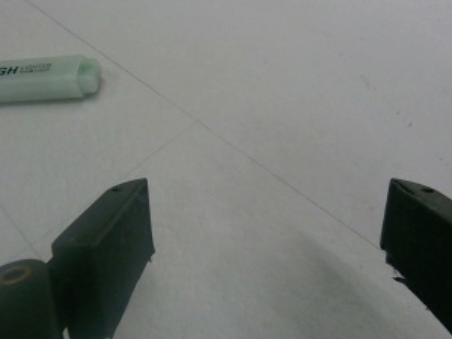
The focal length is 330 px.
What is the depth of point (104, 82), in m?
0.188
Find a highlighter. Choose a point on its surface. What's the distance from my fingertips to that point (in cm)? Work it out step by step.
Where the fingertips would meet: at (263, 199), depth ≈ 11.2 cm
Highlighter: at (9, 80), depth ≈ 16.8 cm
Forward = object depth - fingertip depth = 16.8 - 11.2 = 5.6 cm
Right of the fingertips ≈ -12.7 cm
Down from the fingertips ≈ -5.8 cm
Total distance = √(forward² + right² + down²) = √(5.6² + (-12.7)² + (-5.8)²) = 15.0 cm
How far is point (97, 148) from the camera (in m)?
0.160
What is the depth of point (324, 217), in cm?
13.9
